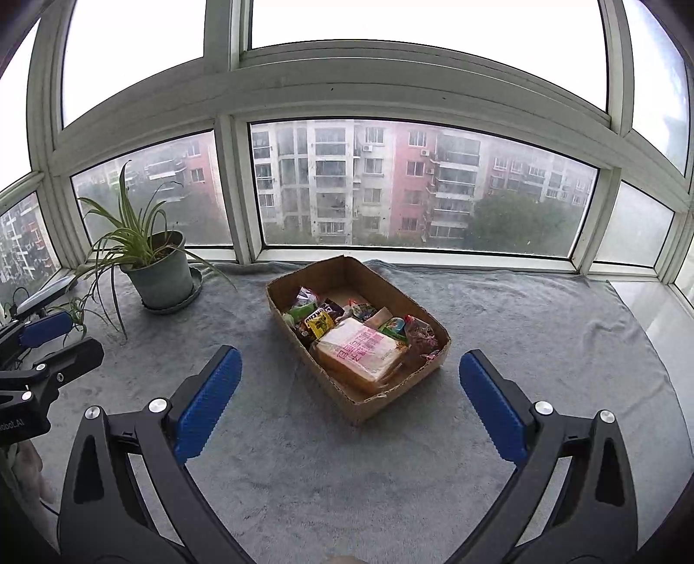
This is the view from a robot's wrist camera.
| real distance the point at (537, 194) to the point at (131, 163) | 989 millimetres |
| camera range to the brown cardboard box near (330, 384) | 289 millimetres |
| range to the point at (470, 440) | 264 millimetres |
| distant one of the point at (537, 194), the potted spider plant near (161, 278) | the point at (537, 194) |
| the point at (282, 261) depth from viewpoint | 567 millimetres |
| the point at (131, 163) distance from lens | 460 millimetres |
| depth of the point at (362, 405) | 259 millimetres |
